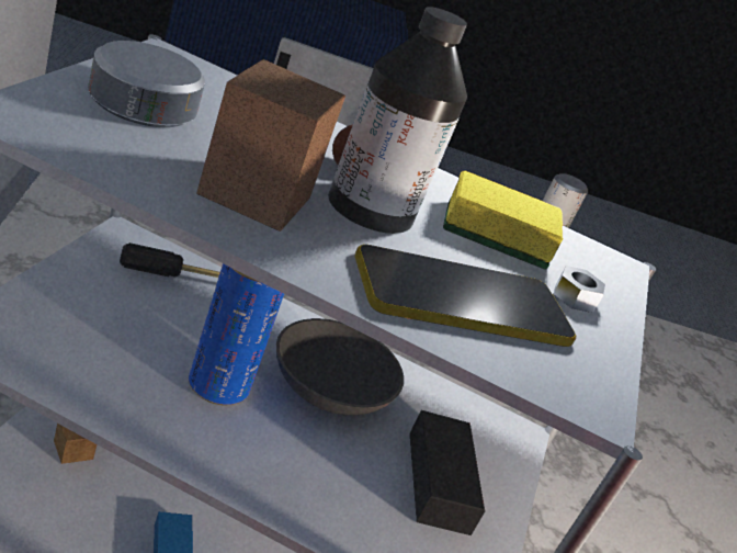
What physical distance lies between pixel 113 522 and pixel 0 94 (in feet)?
1.386

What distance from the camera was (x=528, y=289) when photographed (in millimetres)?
631

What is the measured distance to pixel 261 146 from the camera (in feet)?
1.875

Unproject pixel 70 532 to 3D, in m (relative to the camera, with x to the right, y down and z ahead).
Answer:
(-0.276, 0.237, 0.811)

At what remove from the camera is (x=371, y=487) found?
27.92 inches

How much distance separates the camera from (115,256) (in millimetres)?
853

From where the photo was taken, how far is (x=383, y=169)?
0.620 m

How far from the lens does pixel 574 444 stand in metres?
1.213

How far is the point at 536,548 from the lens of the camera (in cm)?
102.1

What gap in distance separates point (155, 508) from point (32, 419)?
16.4cm

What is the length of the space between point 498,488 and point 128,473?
379mm

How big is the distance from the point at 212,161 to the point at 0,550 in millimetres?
429

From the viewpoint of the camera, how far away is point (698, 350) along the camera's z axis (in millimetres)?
1577

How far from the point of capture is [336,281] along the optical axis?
1.863 ft

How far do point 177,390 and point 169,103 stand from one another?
23.4 centimetres

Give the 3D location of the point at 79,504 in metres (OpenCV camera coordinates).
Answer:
(-0.277, 0.218, 0.841)

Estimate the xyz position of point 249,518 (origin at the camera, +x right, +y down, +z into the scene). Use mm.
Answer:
(-87, 176, 642)

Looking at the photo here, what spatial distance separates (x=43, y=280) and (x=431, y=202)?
1.162ft
